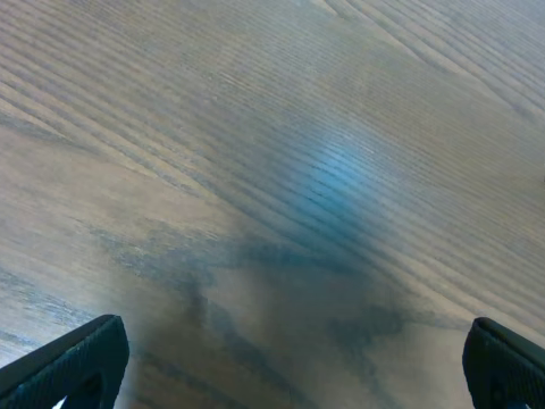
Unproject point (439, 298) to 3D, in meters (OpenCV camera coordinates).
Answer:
(0.095, 0.053, 0.203)

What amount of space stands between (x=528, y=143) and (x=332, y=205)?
18.2 cm

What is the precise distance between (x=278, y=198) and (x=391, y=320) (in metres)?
0.09

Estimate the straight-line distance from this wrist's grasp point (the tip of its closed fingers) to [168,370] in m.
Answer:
0.09

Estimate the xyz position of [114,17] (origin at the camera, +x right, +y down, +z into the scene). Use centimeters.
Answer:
(-9.3, -11.0, 22.1)

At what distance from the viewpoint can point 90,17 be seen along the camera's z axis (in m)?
0.22

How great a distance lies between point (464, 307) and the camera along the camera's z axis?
0.20 meters

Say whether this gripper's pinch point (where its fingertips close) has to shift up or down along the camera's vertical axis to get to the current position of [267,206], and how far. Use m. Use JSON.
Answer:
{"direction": "up", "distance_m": 0.033}

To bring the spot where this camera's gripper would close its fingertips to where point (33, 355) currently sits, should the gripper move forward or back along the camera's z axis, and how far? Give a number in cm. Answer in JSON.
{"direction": "back", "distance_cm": 2.2}

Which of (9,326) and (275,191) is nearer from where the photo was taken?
(9,326)

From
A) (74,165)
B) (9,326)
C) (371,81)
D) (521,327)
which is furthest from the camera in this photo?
(371,81)

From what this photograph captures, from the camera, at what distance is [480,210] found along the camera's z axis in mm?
235

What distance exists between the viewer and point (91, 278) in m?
0.17

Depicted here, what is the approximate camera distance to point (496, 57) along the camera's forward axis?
1.000 feet

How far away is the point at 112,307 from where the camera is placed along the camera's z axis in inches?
6.45

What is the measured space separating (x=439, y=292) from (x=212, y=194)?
0.14 metres

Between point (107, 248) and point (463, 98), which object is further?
point (463, 98)

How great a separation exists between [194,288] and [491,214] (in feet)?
0.64

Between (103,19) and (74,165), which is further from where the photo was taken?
(103,19)

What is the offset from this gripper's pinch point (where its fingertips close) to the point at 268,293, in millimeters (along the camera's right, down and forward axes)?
(-6, 10, 87)

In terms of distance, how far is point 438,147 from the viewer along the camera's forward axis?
0.25 meters

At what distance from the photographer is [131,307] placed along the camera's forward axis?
6.51 inches

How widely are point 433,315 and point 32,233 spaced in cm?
20.3

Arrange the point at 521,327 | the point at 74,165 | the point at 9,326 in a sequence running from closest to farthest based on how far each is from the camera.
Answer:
the point at 9,326 → the point at 74,165 → the point at 521,327

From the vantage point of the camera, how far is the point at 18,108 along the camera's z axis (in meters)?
0.19

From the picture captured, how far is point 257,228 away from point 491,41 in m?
0.28

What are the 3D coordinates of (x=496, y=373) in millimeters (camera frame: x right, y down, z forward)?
(50, 37, 78)
